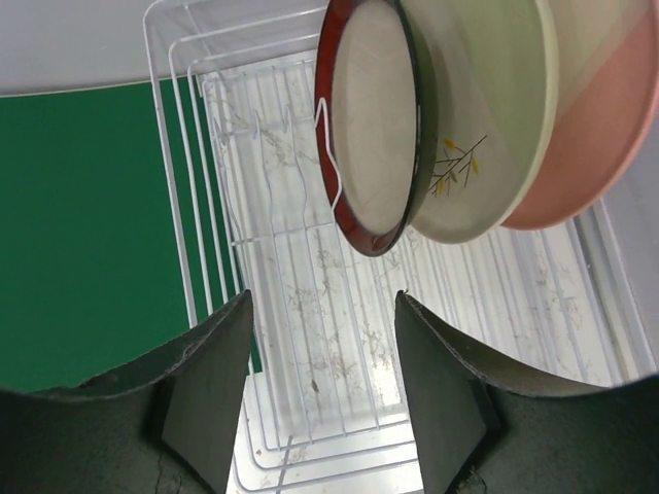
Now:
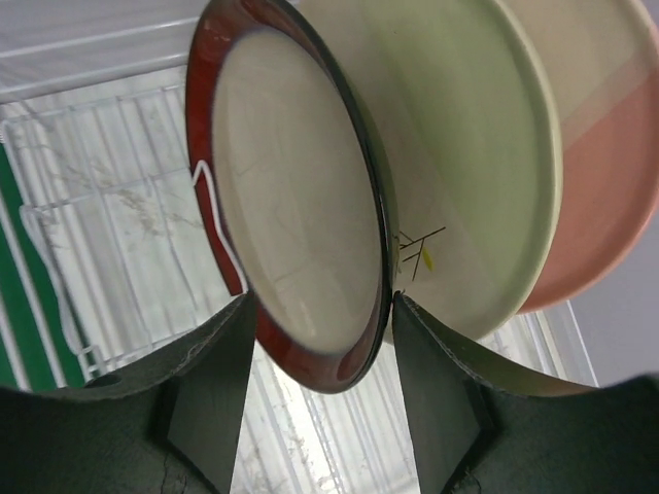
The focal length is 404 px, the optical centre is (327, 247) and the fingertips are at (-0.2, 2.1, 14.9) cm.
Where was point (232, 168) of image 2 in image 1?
[342, 112]
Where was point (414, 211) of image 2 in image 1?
[467, 129]
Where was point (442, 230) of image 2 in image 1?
[484, 138]
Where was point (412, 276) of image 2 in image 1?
[464, 183]
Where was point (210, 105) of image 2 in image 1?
[332, 65]
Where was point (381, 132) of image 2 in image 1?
[448, 73]
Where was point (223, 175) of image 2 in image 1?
[336, 118]
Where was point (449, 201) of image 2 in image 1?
[489, 115]
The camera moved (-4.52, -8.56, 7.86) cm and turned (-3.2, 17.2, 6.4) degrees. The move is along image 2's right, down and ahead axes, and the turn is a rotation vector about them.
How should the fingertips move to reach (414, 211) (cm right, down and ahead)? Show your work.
In image 1: (467, 129)
Lens distortion: small
Without the rotation = (467, 129) rotated by (3.2, -17.2, -6.4) degrees = (327, 103)
Shift in y = 103 - 211 = -108 px
Pixels from centre = 103 - 247 = -144 px
Depth = (focal length * move down - pixels from centre * move ahead) / shift = (404 * (-8.56) - (-144) * 7.86) / (-108) = (-3458.24 - (-1131.84)) / (-108) = -2326.4 / (-108) = 21.5 cm
Right of the camera = (x - centre x) * depth / focal length = (414 - 327) * 21.5 / 404 = 4.6 cm
Down from the camera = (y - centre y) * depth / focal length = (211 - 247) * 21.5 / 404 = -1.9 cm
From the fingertips = (right, down, depth) - fingertips = (4.6, -1.9, 21.5) - (-0.2, 2.1, 14.9) = (4.8, -4.0, 6.6) cm
If I closed now, would that point be between the fingertips? no
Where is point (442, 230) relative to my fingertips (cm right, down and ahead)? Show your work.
In image 1: (484, 138)
Lens distortion: small
Without the rotation = (484, 138) rotated by (3.2, -17.2, -6.4) degrees = (344, 111)
Shift in y = 111 - 230 = -119 px
Pixels from centre = 111 - 247 = -136 px
Depth = (focal length * move down - pixels from centre * move ahead) / shift = (404 * (-8.56) - (-136) * 7.86) / (-119) = (-3458.24 - (-1068.96)) / (-119) = -2389.28 / (-119) = 20.1 cm
Right of the camera = (x - centre x) * depth / focal length = (442 - 327) * 20.1 / 404 = 5.7 cm
Down from the camera = (y - centre y) * depth / focal length = (230 - 247) * 20.1 / 404 = -0.8 cm
From the fingertips = (right, down, depth) - fingertips = (5.7, -0.8, 20.1) - (-0.2, 2.1, 14.9) = (5.9, -2.9, 5.2) cm
If I closed now, would that point be between the fingertips? no
